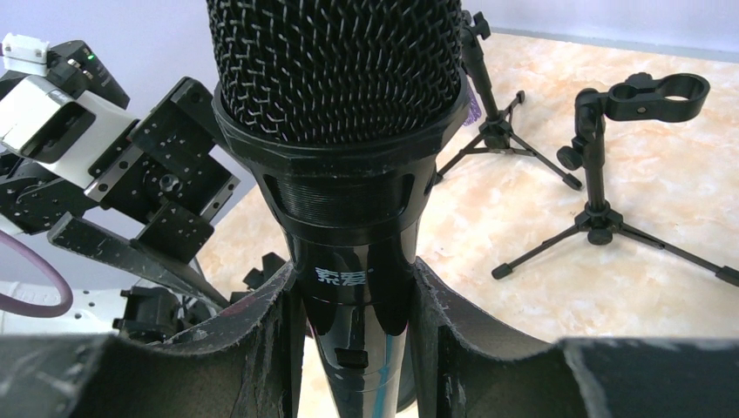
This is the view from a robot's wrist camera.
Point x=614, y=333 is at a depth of 35.0 cm.
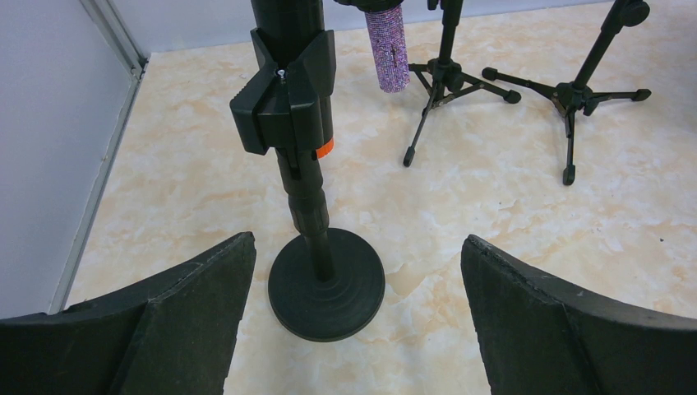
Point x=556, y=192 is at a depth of 39.3 cm.
